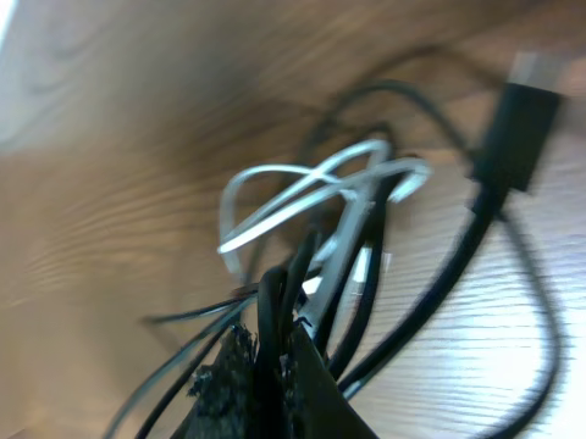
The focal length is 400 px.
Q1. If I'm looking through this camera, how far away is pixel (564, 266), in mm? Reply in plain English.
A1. In camera coordinates, pixel (564, 266) has a depth of 175 millimeters.

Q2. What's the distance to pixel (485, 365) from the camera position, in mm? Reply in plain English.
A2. The distance from the camera to pixel (485, 365) is 204 millimeters.

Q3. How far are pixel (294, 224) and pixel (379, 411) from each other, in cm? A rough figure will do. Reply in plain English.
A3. The direct distance between pixel (294, 224) and pixel (379, 411) works out to 13 centimeters.

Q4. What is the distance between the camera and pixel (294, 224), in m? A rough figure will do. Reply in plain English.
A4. The distance from the camera to pixel (294, 224) is 0.26 meters.

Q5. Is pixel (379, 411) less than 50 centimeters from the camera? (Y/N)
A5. Y

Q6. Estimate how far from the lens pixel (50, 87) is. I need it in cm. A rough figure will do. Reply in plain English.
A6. The estimated depth of pixel (50, 87) from the camera is 43 centimeters.

